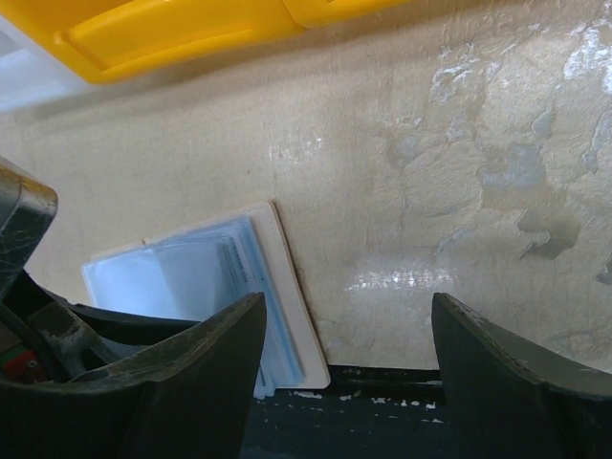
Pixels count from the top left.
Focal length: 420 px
Query: Which one is less deep in the scene, pixel (171, 344) or pixel (89, 164)?
[A] pixel (89, 164) [B] pixel (171, 344)
Result: B
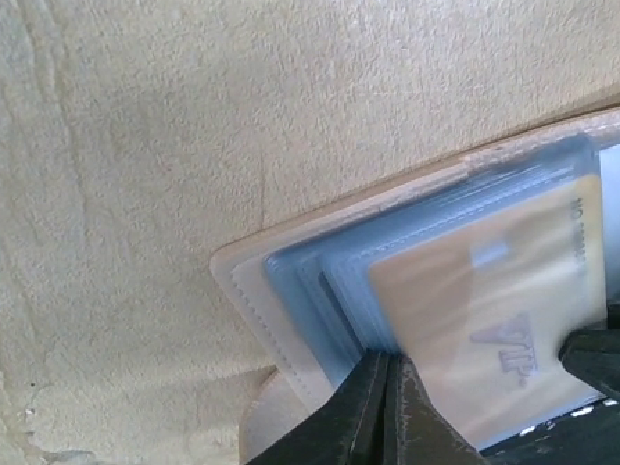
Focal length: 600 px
Query: Which one is less deep in the scene, pixel (240, 39) or pixel (581, 406)?
[A] pixel (581, 406) [B] pixel (240, 39)
Result: B
